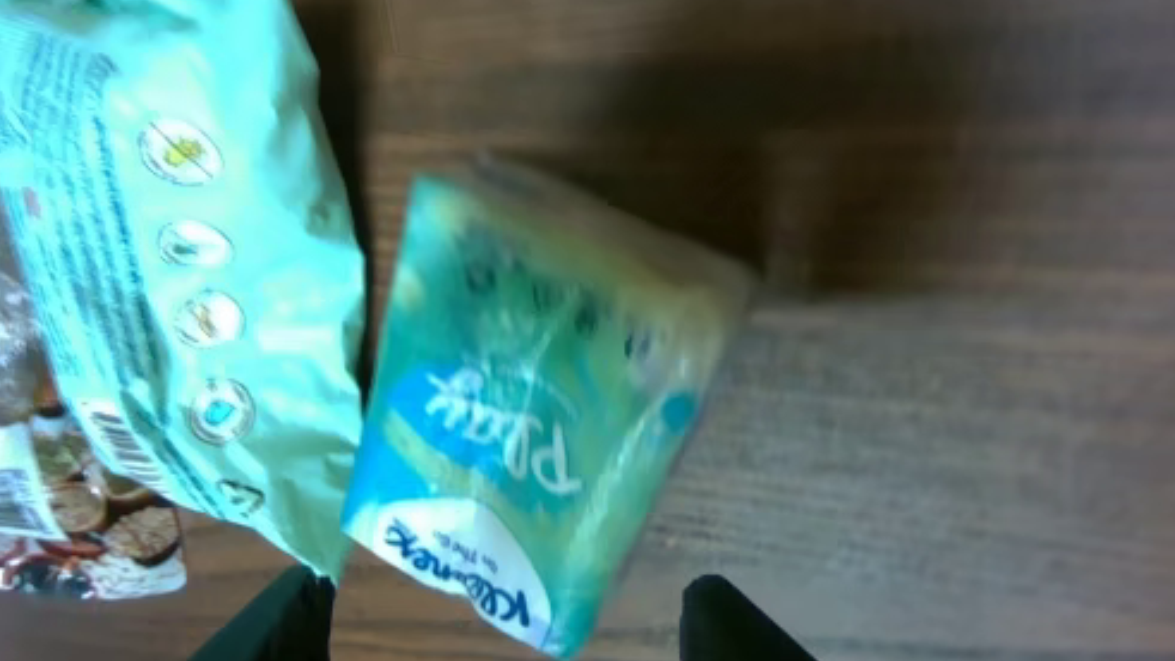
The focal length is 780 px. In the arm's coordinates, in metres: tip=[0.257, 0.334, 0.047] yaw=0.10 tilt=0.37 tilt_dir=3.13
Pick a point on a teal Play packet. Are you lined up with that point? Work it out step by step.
Teal Play packet: at (565, 314)
Where the gripper would land: (587, 494)
Error right in the image ≈ -0.005 m
Error up in the image ≈ 0.028 m
Image right, in the arm's axes = (cos(yaw), sin(yaw)) = (cos(0.10), sin(0.10)) = (0.995, 0.100)
Image up, in the arm's axes = (-sin(yaw), cos(yaw)) = (-0.100, 0.995)
Move = error right × image right + error up × image up = -0.005 × (0.995, 0.100) + 0.028 × (-0.100, 0.995) = (-0.008, 0.027) m
Target = tip + move = (0.257, 0.334) + (-0.008, 0.027) = (0.249, 0.361) m
Length of the move = √((-0.008)² + 0.027²) = 0.028 m
Lined up (within 0.02 m)? 0.028 ≥ 0.02, so no
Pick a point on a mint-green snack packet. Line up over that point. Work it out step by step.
Mint-green snack packet: at (161, 159)
Where the gripper would land: (587, 494)
Error right in the image ≈ -0.069 m
Error up in the image ≈ 0.046 m
Image right, in the arm's axes = (cos(yaw), sin(yaw)) = (cos(0.10), sin(0.10)) = (0.995, 0.100)
Image up, in the arm's axes = (-sin(yaw), cos(yaw)) = (-0.100, 0.995)
Move = error right × image right + error up × image up = -0.069 × (0.995, 0.100) + 0.046 × (-0.100, 0.995) = (-0.073, 0.039) m
Target = tip + move = (0.257, 0.334) + (-0.073, 0.039) = (0.184, 0.373) m
Length of the move = √((-0.073)² + 0.039²) = 0.083 m
Lined up before the move (within 0.02 m)? 0.083 ≥ 0.02, so no
